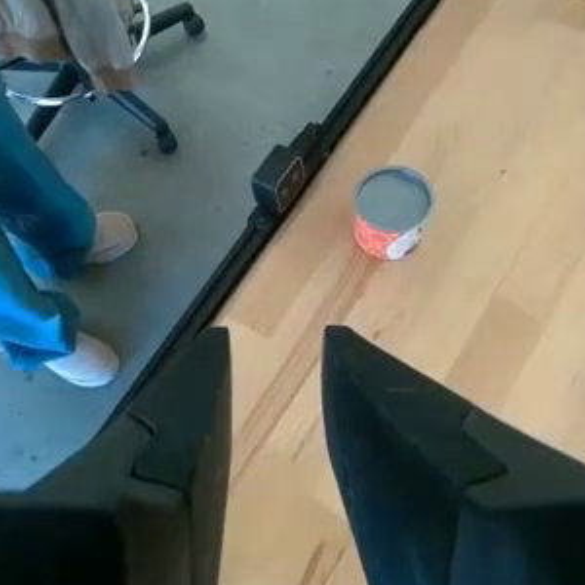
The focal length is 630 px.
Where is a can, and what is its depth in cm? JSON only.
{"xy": [394, 192], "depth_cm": 53.3}
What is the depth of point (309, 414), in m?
0.521
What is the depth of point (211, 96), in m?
1.686
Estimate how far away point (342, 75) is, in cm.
164.2
